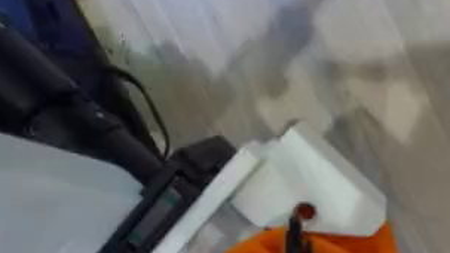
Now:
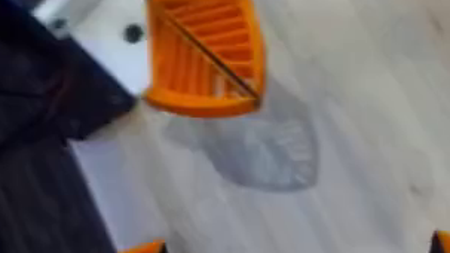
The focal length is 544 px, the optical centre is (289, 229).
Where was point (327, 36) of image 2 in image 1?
[392, 130]
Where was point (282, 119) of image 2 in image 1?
hidden
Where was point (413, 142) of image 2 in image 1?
out of view
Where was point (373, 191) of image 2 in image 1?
out of view
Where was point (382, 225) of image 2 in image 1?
out of view
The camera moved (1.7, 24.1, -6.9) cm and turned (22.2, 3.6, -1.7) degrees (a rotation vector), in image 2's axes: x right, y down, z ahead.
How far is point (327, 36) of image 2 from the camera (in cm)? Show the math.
Same point in image 1: (392, 130)
Lens distortion: small
With the camera's turn undone = (392, 130) rotated by (-22.2, -3.6, 1.7) degrees = (357, 346)
Disparity in y = 346 - 36 = 310 px
Pixels from centre = 346 - 229 = 117 px
Depth = (focal length · move down - pixels from centre · move ahead) / disparity = (544 · 24.1 - 117 · (-6.9)) / 310 = (13110.4 - (-807.3)) / 310 = 13917.7 / 310 = 44.9 cm
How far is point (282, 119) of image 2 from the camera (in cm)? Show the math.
Same point in image 1: hidden, so can't triangulate
Estimated depth ≈ 44.7 cm
